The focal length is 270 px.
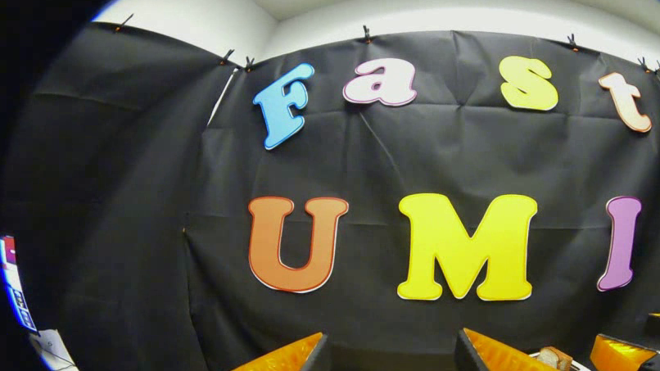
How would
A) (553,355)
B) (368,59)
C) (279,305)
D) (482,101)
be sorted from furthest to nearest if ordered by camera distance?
(368,59)
(279,305)
(482,101)
(553,355)

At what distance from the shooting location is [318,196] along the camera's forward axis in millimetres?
696

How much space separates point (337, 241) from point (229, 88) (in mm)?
824

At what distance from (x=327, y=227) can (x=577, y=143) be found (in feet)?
2.34

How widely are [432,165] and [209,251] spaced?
71.3cm

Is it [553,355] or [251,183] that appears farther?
[251,183]

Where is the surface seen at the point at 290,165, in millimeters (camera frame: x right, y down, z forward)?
(-120, -68, 769)

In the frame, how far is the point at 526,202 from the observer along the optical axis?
1.476ft

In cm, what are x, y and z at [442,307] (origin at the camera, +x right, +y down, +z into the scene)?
(24.5, 31.2, 48.1)

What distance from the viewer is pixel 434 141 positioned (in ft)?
1.92

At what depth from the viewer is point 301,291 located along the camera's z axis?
62.1 cm

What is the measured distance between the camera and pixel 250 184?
2.630 feet

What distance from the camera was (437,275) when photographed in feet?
1.66

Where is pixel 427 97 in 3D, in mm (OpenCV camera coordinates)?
(246, -280, 633)

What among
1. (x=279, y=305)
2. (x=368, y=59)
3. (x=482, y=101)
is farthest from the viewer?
(x=368, y=59)

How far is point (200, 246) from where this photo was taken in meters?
0.76

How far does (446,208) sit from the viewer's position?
1.737ft

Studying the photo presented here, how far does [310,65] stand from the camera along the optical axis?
85.6 cm

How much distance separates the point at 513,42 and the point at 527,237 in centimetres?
72.7

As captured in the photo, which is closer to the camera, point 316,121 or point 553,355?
point 553,355

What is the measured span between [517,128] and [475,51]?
0.35 m

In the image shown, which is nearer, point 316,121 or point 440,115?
point 440,115

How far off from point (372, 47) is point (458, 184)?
0.62m
